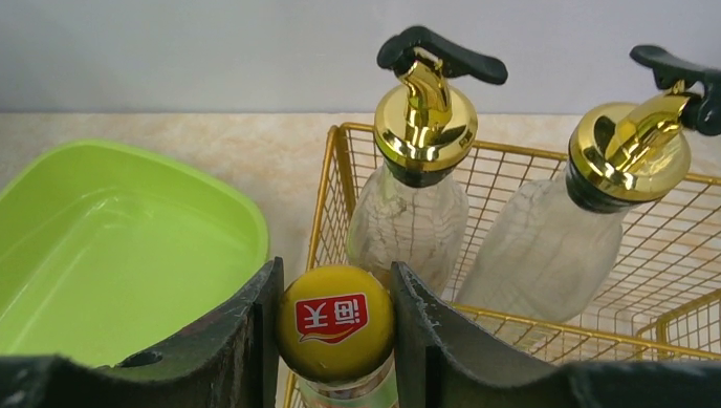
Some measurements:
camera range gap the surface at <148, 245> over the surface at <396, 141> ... 31.8 cm
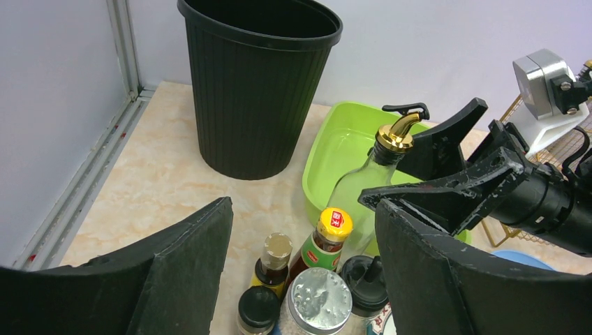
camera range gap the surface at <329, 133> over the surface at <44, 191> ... 20.4 cm
